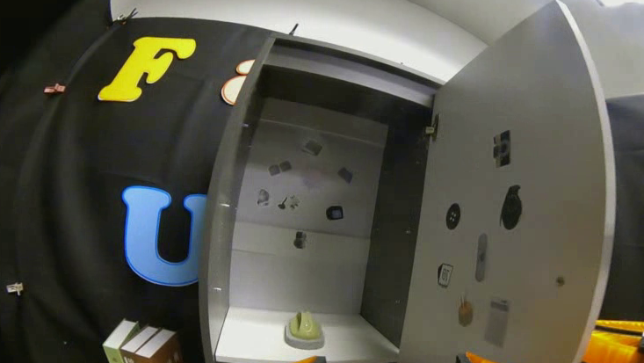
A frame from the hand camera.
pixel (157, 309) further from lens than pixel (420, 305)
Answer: yep
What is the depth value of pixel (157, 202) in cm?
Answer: 73.2 centimeters
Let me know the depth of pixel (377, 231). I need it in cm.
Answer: 69.1 centimeters
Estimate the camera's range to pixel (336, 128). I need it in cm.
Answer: 77.9 centimeters
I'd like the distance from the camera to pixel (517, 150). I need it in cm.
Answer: 27.3 centimeters
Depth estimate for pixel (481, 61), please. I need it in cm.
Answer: 38.7 centimeters
